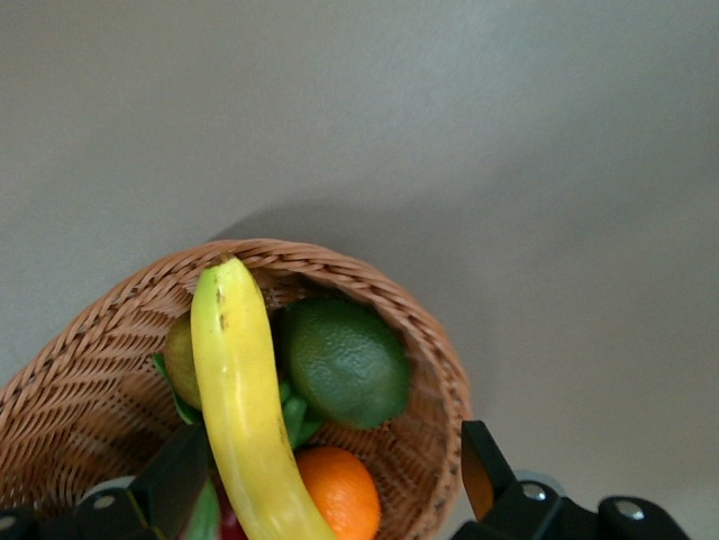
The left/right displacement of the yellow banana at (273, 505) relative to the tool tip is 3.2 cm left.
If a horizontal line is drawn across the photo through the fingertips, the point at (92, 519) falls below it.
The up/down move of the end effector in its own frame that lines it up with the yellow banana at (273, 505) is 5.9 cm down.
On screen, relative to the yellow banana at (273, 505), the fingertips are higher.
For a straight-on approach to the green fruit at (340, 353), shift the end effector 0.0 cm right and 0.8 cm up.
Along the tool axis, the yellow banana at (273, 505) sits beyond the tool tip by 4.0 cm.
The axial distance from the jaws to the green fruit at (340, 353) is 6.9 cm.
